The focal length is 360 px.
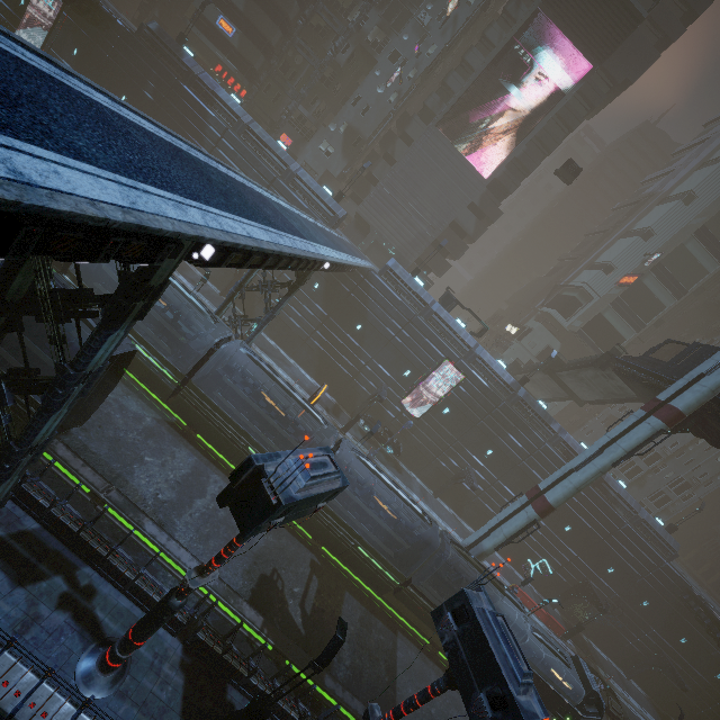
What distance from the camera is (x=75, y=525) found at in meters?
11.9

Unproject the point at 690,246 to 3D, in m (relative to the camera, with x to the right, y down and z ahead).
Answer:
(41.10, -14.07, 44.81)

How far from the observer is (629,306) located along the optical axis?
155ft

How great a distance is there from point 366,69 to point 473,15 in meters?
13.0

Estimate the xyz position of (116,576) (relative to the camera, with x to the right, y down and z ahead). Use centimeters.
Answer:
(-812, 722, 1200)

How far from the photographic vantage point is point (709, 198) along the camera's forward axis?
45.6 m

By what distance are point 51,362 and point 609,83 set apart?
2225 inches

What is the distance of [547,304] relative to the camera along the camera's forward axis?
56.5m

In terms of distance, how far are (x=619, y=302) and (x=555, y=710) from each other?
146ft

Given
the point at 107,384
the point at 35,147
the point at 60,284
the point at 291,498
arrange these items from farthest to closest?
the point at 107,384 → the point at 60,284 → the point at 291,498 → the point at 35,147

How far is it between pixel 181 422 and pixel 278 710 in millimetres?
14132

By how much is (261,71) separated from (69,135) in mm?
46794

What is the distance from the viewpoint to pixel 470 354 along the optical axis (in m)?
34.7

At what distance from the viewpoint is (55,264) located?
18.6 meters

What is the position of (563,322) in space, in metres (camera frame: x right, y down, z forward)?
(28.84, -5.35, 51.12)

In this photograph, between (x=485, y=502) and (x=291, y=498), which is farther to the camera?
(x=485, y=502)

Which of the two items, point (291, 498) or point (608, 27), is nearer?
point (291, 498)

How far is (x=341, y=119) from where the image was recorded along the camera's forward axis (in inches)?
1671

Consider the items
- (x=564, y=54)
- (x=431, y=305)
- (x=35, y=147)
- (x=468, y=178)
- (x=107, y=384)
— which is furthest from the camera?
(x=564, y=54)

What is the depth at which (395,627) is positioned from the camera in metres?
21.6

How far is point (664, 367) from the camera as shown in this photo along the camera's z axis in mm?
25219

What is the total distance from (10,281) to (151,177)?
5793 mm

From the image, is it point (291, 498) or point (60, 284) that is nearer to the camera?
point (291, 498)
